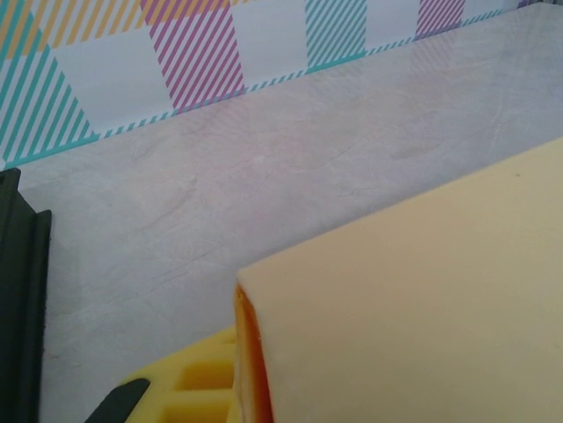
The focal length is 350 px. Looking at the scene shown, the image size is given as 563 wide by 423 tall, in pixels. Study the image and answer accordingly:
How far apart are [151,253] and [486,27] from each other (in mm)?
505

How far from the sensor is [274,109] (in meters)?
0.345

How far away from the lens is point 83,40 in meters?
0.313

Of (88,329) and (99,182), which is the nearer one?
(88,329)

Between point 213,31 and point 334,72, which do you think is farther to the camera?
point 334,72

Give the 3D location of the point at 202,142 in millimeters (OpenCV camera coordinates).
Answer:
(-67, -64, 313)

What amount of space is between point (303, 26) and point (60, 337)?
38.7cm

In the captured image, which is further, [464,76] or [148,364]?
[464,76]

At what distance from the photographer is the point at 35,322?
18.5 centimetres

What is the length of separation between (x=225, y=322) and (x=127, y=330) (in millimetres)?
53

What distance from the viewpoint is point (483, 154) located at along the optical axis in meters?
0.260

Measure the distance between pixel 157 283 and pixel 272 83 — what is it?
30.4 cm

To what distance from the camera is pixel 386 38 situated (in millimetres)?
462

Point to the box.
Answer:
(422, 292)

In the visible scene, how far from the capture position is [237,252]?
215 millimetres

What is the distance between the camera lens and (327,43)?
1.400 ft

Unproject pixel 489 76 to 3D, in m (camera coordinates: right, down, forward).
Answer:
(0.220, -0.141, 0.353)

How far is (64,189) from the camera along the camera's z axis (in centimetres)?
28.2
